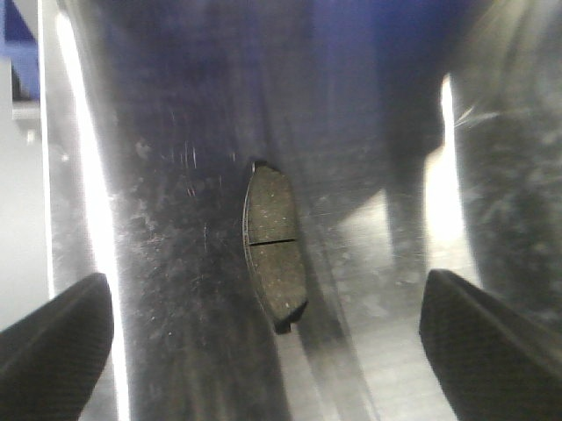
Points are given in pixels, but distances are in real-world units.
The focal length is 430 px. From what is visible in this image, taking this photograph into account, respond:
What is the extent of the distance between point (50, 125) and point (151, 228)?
102 millimetres

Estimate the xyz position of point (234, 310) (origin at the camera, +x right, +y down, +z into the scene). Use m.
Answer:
(-0.024, 0.076, 0.275)

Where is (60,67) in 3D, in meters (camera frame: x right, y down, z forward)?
(-0.153, -0.090, 0.317)

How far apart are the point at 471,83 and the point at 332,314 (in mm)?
224

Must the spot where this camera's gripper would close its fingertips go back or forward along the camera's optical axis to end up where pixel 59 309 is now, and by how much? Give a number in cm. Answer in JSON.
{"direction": "back", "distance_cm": 2.7}

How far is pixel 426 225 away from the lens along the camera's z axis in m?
0.311

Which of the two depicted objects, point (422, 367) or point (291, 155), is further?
point (291, 155)

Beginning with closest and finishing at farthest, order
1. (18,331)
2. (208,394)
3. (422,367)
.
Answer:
1. (18,331)
2. (208,394)
3. (422,367)

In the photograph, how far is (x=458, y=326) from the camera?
4.09 inches

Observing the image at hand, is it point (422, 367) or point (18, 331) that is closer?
point (18, 331)

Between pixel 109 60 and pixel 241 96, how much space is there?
101mm

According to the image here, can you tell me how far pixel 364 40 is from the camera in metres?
0.360

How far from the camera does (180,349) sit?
0.865ft

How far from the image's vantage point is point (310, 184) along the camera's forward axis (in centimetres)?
31.0

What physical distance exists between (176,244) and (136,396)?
0.091 meters

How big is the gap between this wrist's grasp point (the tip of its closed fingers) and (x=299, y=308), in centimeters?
15.9

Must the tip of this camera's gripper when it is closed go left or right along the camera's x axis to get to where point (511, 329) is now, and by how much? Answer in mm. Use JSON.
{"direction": "right", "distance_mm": 47}

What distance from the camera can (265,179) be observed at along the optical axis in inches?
11.67

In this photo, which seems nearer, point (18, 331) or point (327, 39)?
point (18, 331)

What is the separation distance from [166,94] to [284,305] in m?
0.174

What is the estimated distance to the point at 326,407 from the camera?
0.867 feet

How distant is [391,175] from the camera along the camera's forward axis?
0.320 meters

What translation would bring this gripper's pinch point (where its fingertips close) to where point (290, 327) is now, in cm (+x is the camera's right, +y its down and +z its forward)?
(1.2, 5.7, 15.6)

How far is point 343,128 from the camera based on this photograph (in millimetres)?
329

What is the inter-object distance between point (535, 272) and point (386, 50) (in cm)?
20.3

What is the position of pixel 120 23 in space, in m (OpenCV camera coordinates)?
(-0.116, -0.130, 0.337)

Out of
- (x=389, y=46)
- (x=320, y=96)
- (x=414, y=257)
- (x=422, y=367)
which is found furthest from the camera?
(x=389, y=46)
